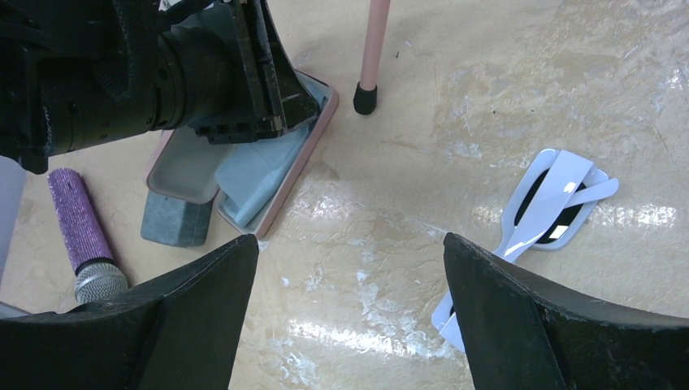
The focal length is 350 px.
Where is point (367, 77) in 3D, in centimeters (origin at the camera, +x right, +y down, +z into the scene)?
(1.3, -9.6, 27.5)

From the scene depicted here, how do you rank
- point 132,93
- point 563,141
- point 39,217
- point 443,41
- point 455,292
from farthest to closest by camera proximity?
point 39,217 > point 443,41 > point 563,141 > point 132,93 > point 455,292

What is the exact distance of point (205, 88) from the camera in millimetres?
204

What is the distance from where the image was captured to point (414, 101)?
0.292 m

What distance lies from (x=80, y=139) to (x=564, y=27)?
0.305m

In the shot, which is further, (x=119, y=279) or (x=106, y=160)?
(x=106, y=160)

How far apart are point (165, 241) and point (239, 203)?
9.2 centimetres

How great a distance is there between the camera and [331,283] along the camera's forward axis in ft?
0.984

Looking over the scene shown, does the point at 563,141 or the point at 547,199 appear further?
the point at 563,141

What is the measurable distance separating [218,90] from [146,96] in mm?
46

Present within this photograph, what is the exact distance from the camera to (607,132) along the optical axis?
22.6cm

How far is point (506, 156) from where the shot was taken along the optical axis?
25.2 cm

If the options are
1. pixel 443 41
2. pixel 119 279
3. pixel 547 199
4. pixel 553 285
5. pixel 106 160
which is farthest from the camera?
pixel 106 160

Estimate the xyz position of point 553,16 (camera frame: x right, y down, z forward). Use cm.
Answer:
(14.7, -13.3, 25.3)

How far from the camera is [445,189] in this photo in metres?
0.268

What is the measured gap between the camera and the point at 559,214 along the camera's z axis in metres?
0.210

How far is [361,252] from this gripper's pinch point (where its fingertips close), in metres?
0.145

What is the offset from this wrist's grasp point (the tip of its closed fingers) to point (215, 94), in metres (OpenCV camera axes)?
(-0.080, -0.090, 0.064)

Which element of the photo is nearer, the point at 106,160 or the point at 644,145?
the point at 644,145

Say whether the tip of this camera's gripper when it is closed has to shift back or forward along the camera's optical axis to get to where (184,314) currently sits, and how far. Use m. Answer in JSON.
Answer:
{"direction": "back", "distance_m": 0.062}

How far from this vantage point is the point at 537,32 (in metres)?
0.256

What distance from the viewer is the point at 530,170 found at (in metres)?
0.238

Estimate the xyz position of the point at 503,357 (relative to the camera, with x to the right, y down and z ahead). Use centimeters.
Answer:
(3.9, 4.0, 8.9)

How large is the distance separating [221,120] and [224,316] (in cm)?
16.6

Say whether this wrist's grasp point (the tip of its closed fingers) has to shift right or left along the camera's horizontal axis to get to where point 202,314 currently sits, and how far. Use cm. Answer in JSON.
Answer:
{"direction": "left", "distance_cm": 3.9}

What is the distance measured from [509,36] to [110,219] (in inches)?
20.01

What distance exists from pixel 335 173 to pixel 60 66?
8.04 inches
